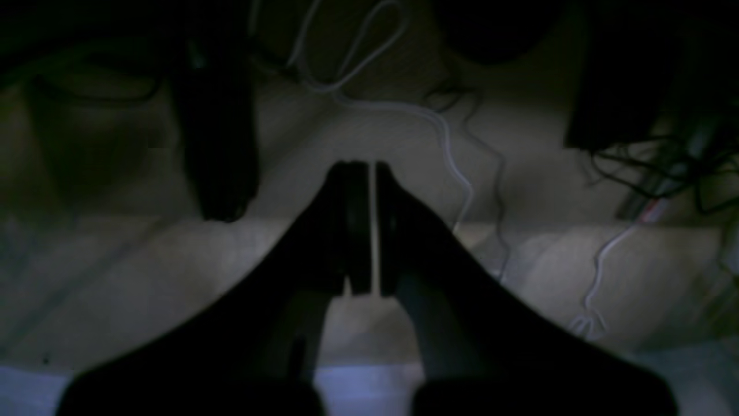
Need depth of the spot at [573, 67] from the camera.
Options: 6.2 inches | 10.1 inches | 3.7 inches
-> 6.2 inches
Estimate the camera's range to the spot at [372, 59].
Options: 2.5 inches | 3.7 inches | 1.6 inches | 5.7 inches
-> 5.7 inches
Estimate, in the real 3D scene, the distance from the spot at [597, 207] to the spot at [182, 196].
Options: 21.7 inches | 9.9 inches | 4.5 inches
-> 9.9 inches
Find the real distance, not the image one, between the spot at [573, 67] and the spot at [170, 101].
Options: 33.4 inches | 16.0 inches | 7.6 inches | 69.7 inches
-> 7.6 inches
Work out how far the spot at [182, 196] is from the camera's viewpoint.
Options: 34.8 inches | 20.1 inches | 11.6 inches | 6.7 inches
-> 6.7 inches
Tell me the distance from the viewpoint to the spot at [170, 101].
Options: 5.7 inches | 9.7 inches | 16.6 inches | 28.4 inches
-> 5.7 inches
